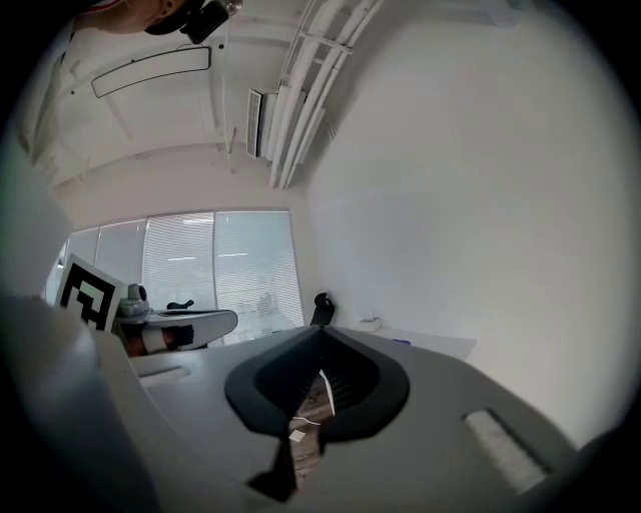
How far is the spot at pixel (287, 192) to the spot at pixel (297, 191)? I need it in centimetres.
about 16.3 cm
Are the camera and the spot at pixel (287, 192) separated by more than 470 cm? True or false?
false
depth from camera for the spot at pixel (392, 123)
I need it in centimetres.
about 72.5 cm
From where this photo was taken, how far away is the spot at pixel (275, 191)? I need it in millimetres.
about 2115 mm
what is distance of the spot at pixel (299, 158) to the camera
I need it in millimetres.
about 1704 mm
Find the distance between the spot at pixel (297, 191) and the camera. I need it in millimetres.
about 2256 mm
